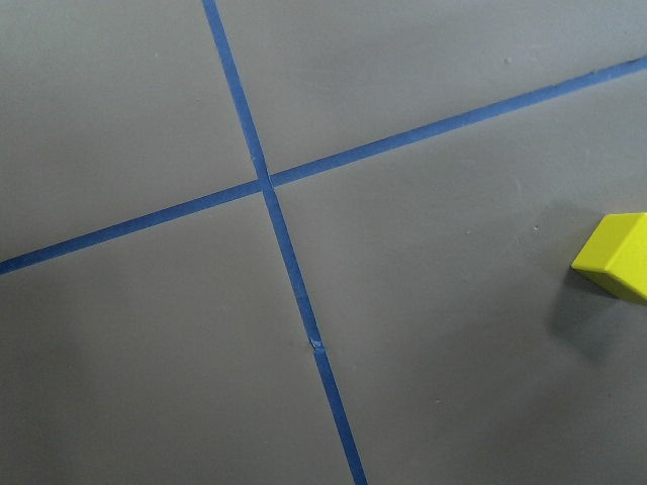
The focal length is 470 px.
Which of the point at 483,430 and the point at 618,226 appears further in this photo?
the point at 483,430

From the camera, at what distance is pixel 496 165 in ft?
1.200

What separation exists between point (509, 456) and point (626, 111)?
0.284 m

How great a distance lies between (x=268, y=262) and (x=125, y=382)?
152 mm

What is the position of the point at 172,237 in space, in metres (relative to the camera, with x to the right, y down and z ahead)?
(-0.121, -0.005, 0.377)

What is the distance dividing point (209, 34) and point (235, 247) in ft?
0.556

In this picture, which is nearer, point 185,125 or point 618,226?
point 618,226

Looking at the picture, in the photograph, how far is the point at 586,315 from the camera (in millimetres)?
366

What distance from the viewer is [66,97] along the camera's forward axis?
14.84 inches

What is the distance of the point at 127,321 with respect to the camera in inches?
14.95

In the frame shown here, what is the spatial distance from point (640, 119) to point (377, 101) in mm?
203

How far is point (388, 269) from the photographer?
1.217 feet

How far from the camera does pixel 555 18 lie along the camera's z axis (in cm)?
36.2

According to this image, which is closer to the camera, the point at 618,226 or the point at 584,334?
the point at 618,226

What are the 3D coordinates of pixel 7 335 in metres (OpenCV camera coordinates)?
(-0.259, 0.075, 0.384)

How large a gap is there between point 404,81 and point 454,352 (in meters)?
0.216

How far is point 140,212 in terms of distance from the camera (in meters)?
0.377

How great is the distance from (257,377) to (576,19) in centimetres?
37.5

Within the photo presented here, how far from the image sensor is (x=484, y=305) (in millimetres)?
369

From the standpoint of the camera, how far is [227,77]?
0.372 metres

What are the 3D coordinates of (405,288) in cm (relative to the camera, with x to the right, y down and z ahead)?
(6.5, 3.5, 37.1)
